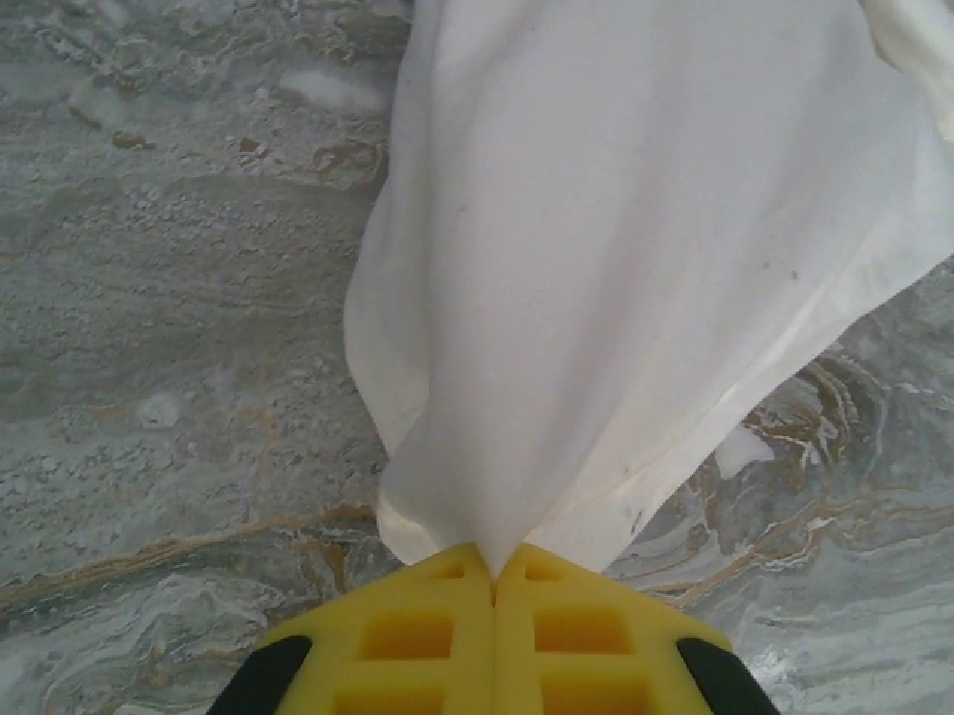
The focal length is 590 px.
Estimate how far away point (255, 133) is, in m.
0.182
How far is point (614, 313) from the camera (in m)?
0.144
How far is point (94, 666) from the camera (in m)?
0.145
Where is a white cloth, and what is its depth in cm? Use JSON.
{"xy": [647, 200], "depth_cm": 16.1}
